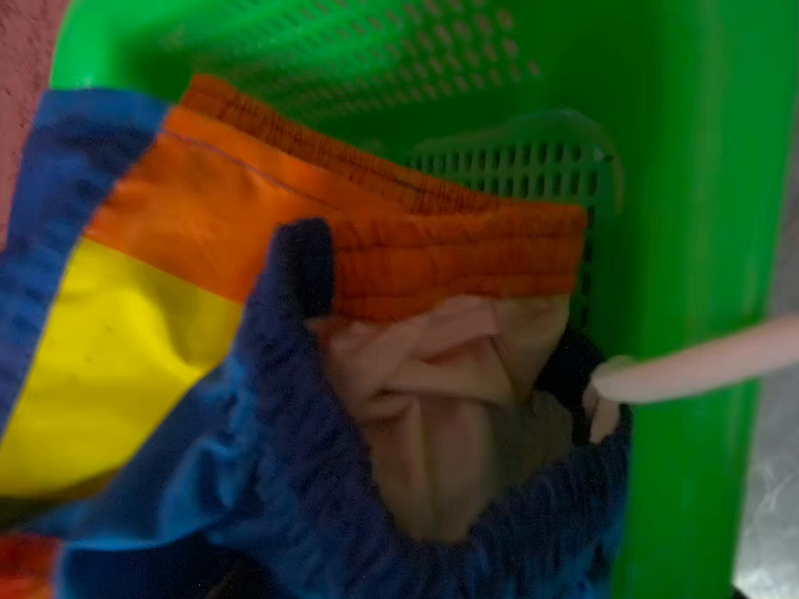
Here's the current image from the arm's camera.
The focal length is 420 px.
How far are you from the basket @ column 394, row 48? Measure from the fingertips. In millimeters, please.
143 mm
